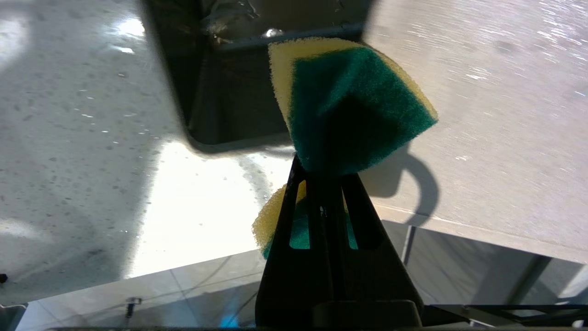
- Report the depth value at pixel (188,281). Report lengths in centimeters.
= 152.9
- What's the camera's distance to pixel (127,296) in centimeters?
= 147.8
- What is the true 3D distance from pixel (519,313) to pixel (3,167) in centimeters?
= 63.5
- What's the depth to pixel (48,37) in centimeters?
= 14.0
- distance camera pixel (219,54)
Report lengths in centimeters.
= 34.4
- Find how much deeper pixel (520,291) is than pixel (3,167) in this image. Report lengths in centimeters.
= 40.3
